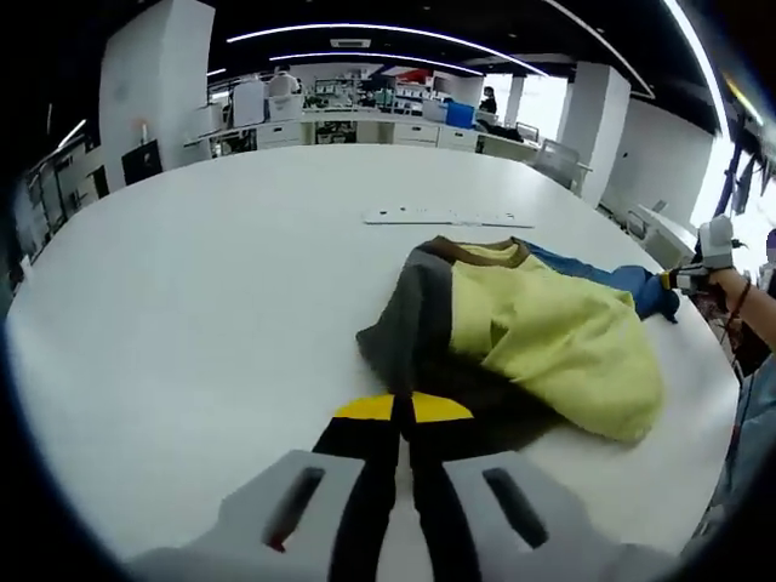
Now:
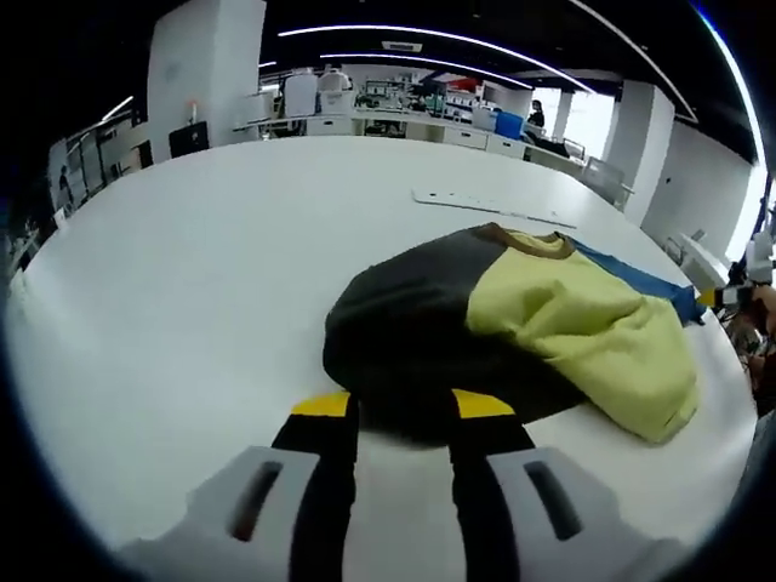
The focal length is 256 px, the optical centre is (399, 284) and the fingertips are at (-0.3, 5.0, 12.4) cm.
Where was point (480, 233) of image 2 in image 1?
[432, 250]
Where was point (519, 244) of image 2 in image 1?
[470, 256]
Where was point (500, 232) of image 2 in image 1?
[450, 246]
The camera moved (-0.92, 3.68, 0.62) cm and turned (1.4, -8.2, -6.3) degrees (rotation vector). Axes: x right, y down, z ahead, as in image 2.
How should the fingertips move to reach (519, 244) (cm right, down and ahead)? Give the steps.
Match in image 1: (470, 256)
Lens distortion: too large to triangulate
Estimated depth ~ 26.7 cm
Right of the camera ~ 13.7 cm
Down from the camera ~ -4.6 cm
From the fingertips = (right, down, depth) - fingertips = (13.7, -4.6, 26.7) - (-0.3, 5.0, 12.4) = (14.0, -9.6, 14.3) cm
Between the fingers? no
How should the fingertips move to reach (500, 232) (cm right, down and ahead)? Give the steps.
Match in image 1: (450, 246)
Lens distortion: too large to triangulate
Estimated depth ~ 27.8 cm
Right of the camera ~ 11.7 cm
Down from the camera ~ -6.1 cm
From the fingertips = (right, down, depth) - fingertips = (11.7, -6.1, 27.8) - (-0.3, 5.0, 12.4) = (12.0, -11.1, 15.4) cm
Between the fingers? no
